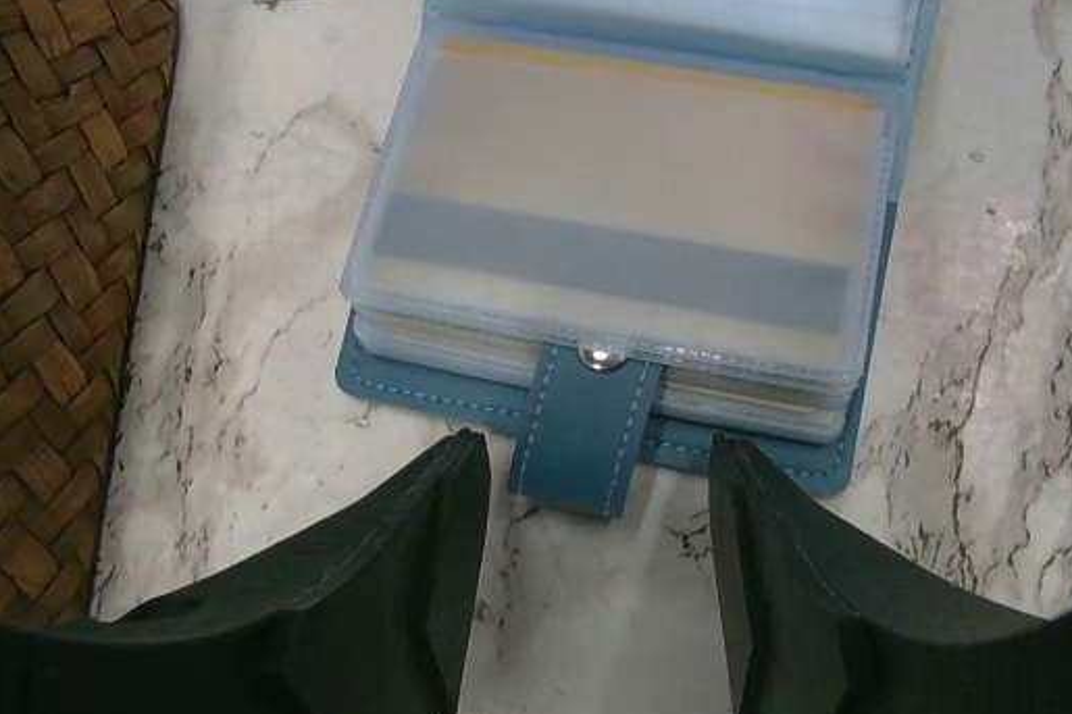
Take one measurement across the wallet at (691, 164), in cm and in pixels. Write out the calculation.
Actual size ≈ 9.6 cm
Edges: (397, 108), (895, 203)
Size in the image = sqrt((895 - 397)^2 + (203 - 108)^2) = 507 px
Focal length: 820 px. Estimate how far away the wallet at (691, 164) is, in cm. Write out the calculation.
Distance from the camera = focal length * actual size / size in the image = 820 * 9.6 / 507 = 15.5 cm
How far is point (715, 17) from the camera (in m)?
0.156
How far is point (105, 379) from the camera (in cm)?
16.6
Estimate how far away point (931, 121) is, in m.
0.162
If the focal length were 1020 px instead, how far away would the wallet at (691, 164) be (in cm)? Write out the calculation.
Distance from the camera = focal length * actual size / size in the image = 1020 * 9.6 / 507 = 19.3 cm
